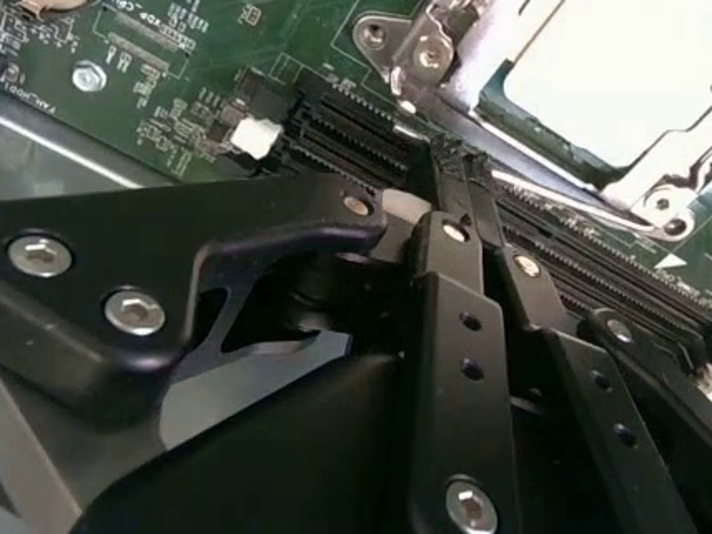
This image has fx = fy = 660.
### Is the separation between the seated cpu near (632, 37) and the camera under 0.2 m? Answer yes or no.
yes

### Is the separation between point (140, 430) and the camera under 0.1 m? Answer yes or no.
yes

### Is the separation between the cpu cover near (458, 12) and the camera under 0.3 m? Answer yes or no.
yes

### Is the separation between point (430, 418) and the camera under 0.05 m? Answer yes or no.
no

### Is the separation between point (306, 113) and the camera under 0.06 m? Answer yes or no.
no

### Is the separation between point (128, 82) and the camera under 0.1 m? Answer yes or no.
no

